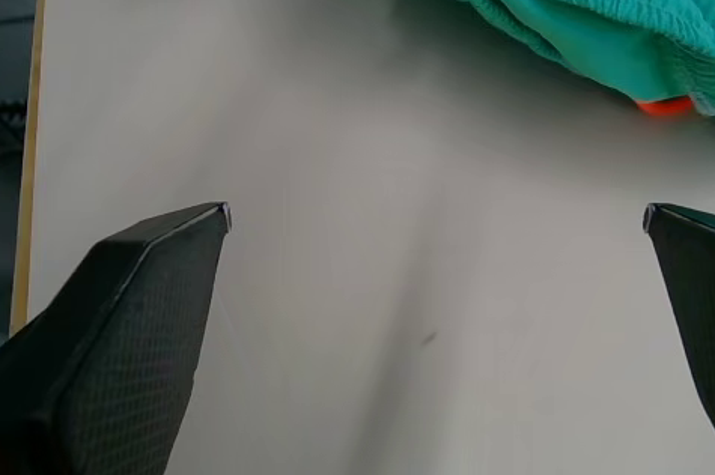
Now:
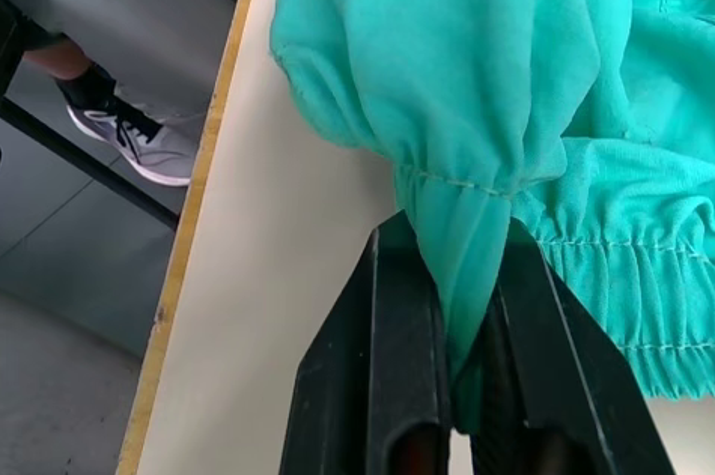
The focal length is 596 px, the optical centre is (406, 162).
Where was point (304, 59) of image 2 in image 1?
moved
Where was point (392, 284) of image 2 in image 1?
on the gripper
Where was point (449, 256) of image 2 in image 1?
moved
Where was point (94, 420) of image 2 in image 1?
out of view
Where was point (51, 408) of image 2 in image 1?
out of view
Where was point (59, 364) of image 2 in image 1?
out of view
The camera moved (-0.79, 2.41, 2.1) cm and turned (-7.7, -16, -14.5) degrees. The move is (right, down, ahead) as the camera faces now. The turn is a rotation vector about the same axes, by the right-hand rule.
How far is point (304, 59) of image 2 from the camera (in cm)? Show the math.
Match in image 1: it moved, so can't triangulate
Depth: about 8.7 cm
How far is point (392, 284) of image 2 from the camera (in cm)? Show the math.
Match in image 1: it moves with the camera, so can't triangulate
Depth: about 6.7 cm
